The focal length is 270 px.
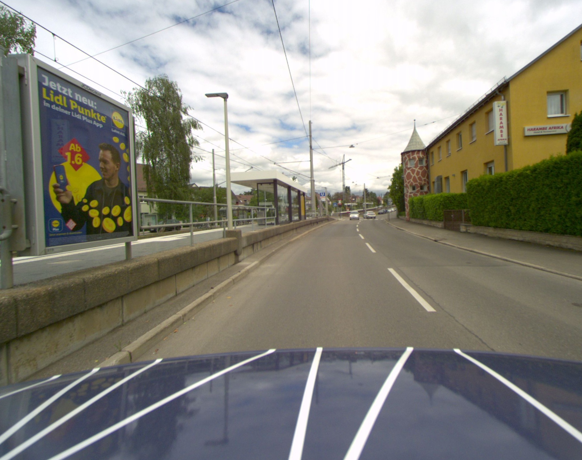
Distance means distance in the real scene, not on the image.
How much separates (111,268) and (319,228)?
70.2 feet

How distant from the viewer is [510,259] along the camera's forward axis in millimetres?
7728

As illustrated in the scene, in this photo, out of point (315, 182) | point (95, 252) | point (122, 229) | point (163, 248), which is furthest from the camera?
point (315, 182)

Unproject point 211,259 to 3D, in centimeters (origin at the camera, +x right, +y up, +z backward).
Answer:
(-167, -62, -608)

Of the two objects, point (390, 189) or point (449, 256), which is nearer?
point (449, 256)

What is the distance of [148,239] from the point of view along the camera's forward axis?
4.50 m

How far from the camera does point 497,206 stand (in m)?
10.9

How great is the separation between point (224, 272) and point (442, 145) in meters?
25.7

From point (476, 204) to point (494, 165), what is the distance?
19.1ft

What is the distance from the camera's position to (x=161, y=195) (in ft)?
84.2

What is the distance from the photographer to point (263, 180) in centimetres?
1294

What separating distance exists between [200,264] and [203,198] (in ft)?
180

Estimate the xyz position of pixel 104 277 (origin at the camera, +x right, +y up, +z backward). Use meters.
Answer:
(-2.42, -0.60, -3.87)

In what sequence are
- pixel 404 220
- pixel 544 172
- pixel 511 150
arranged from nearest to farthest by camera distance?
pixel 544 172
pixel 511 150
pixel 404 220

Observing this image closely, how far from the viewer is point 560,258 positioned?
7.12 meters

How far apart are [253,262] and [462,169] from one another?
20.0 m

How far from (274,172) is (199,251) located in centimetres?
761

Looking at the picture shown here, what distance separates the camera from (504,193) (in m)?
10.3

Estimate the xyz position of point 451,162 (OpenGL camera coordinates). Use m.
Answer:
(14.53, 6.10, -22.38)

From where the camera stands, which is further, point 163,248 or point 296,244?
point 296,244

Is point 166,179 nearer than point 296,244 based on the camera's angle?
No

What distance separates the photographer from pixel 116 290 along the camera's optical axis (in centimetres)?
349

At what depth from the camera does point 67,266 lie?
311 centimetres
